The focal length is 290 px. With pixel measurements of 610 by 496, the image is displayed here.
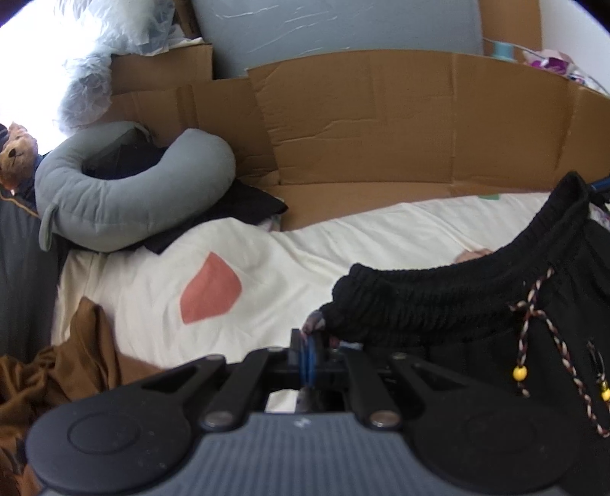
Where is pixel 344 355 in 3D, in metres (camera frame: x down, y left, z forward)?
(0.034, -0.016, 0.106)

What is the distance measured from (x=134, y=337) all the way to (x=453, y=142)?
50.8 centimetres

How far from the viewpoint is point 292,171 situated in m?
0.463

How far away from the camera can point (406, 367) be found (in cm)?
8.3

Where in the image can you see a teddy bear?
[15,156]

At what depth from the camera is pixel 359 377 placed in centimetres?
8.3

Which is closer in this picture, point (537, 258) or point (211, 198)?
point (537, 258)

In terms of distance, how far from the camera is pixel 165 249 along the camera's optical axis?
0.929 feet

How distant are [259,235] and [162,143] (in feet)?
0.914

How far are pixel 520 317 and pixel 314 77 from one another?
381mm

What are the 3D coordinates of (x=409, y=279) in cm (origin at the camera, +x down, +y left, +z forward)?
(0.7, -6.9, 17.6)

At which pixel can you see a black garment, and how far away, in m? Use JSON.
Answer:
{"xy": [438, 301], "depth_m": 0.167}

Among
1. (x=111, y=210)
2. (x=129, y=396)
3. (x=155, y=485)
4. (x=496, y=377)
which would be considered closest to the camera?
(x=155, y=485)

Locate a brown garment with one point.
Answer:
(64, 366)

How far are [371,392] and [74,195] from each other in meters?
0.342

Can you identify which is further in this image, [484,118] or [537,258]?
[484,118]

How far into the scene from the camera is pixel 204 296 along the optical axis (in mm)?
261

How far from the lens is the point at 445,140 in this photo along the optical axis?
0.374 m

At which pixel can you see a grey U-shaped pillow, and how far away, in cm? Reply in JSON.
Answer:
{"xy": [126, 198], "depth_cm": 25.4}

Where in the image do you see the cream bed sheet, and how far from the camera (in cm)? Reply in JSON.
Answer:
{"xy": [343, 236], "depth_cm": 33.6}

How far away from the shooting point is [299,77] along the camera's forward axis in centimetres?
33.5

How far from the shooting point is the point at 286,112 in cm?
38.2
